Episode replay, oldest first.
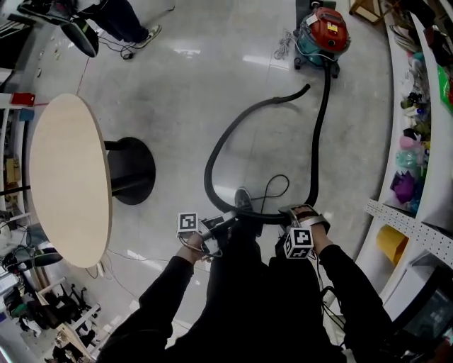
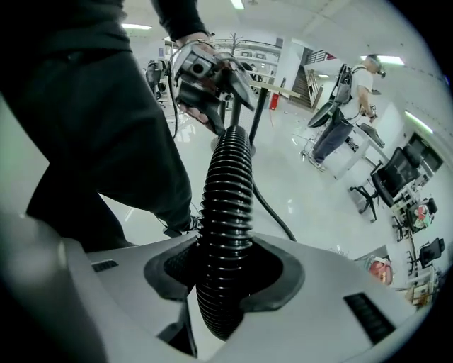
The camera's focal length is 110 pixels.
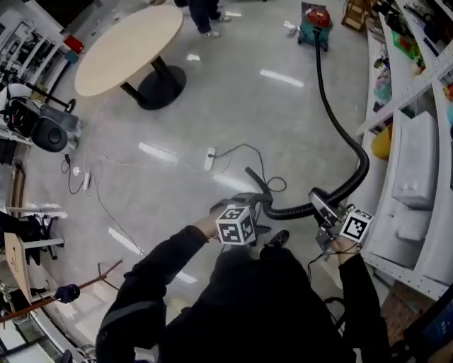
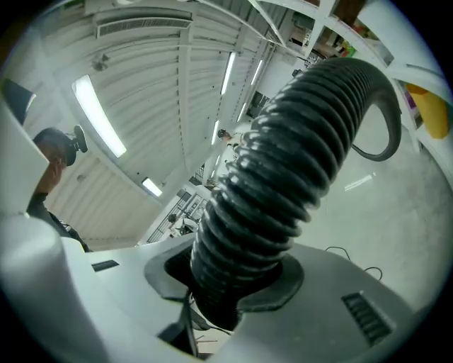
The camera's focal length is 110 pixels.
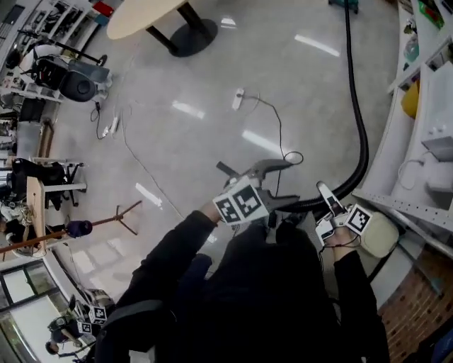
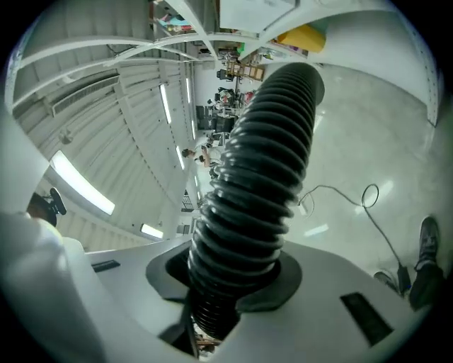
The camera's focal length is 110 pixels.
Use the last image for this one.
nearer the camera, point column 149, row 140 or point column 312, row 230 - point column 312, row 230
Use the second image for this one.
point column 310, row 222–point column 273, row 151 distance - 97.2 centimeters
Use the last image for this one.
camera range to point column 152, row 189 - 334.5 centimeters
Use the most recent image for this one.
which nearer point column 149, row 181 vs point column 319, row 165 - point column 319, row 165
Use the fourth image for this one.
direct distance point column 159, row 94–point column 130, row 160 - 146.4 centimeters
